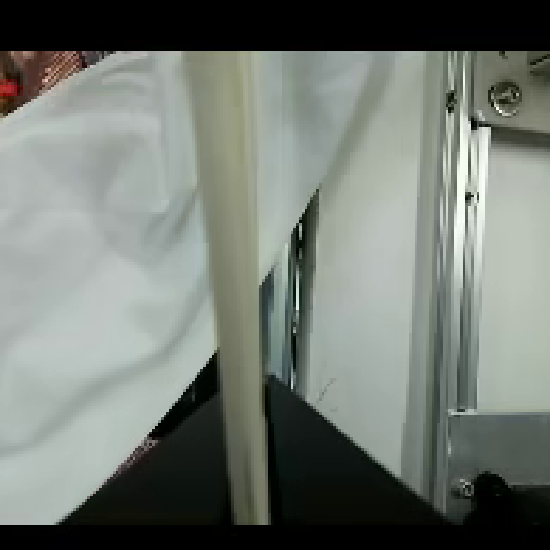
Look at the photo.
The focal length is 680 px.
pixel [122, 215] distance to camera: 31 centimetres
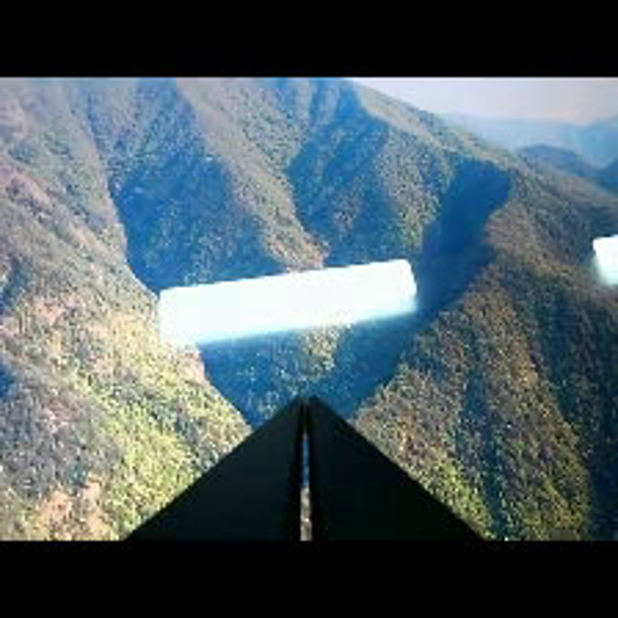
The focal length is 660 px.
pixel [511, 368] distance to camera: 60 centimetres
